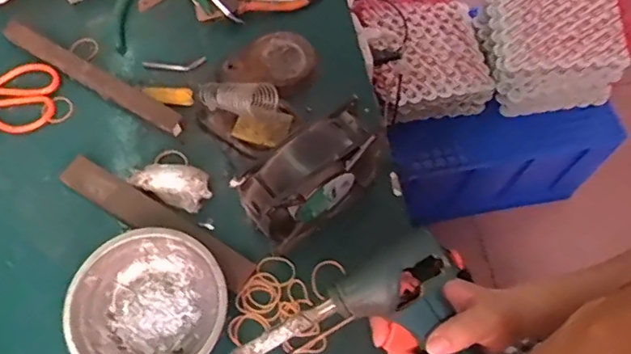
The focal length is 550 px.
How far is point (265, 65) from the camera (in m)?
0.51
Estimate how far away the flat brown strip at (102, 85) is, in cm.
58.4
